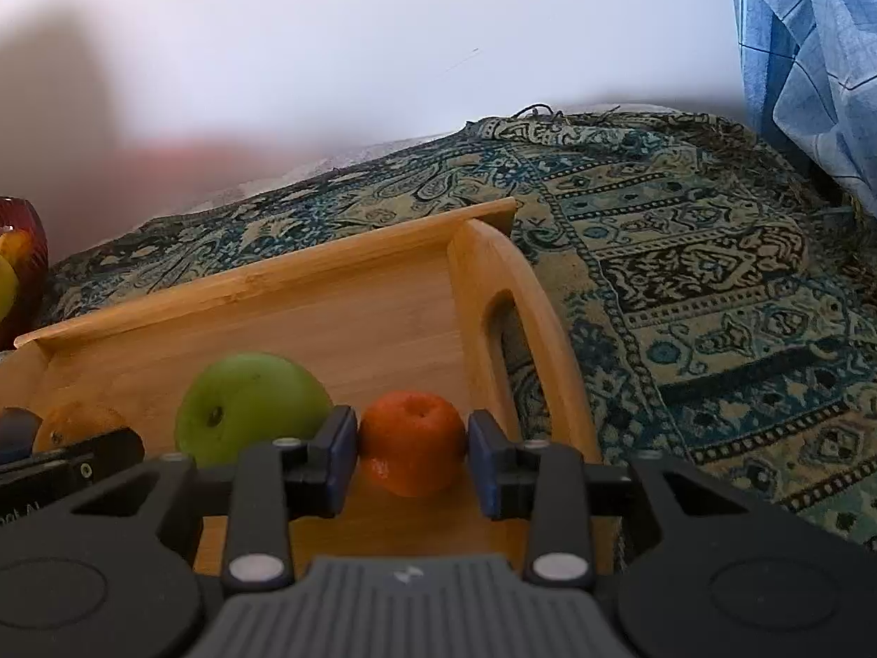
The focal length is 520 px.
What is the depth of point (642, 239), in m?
0.271
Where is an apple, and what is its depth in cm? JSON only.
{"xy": [253, 404], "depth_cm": 15.5}
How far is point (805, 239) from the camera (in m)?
0.228
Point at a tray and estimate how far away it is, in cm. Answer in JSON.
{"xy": [347, 295], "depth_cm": 28.0}
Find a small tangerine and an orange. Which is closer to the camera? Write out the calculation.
Small tangerine: at (412, 442), depth ≈ 13.2 cm
Orange: at (78, 425), depth ≈ 18.4 cm
Comparison: 13.2 < 18.4
Closer: small tangerine
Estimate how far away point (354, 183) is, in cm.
44.0
